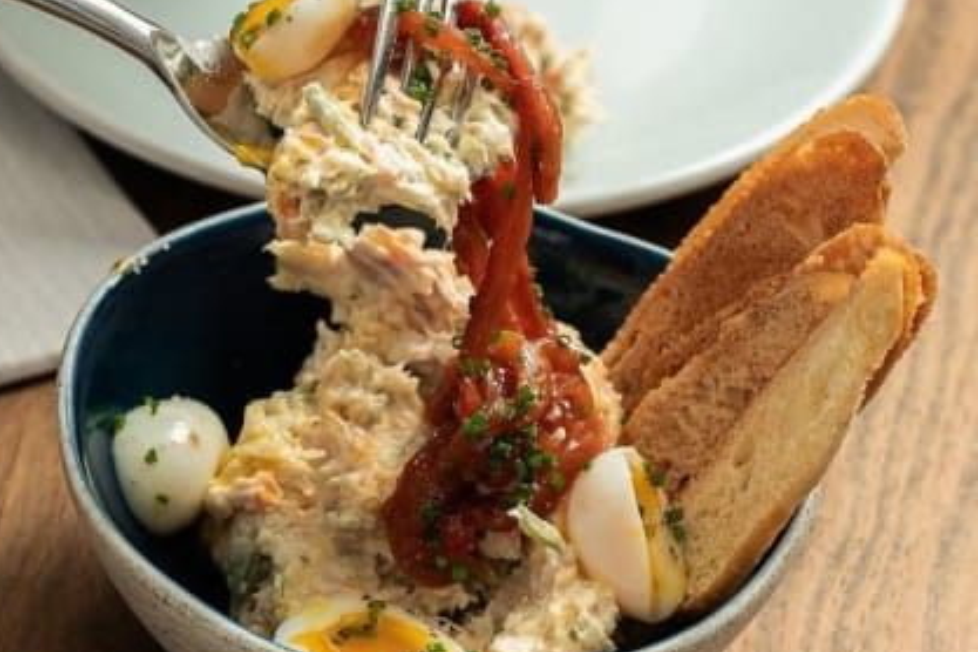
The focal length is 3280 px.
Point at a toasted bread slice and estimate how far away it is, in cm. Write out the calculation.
Pixel: (775, 399)
Edge pixels: (686, 610), (887, 235)
Span in pixels = √((887 - 686)² + (610 - 235)²) = 425 px
Real span ≈ 8.0 cm
Depth = focal length · real span / span in pixels = 3280 · 8.0 / 425 = 61.7 cm
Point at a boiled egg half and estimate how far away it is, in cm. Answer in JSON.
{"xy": [374, 639], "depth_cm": 61.6}
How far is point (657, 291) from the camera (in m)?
0.662
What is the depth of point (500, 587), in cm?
63.0
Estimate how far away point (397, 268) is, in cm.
64.1
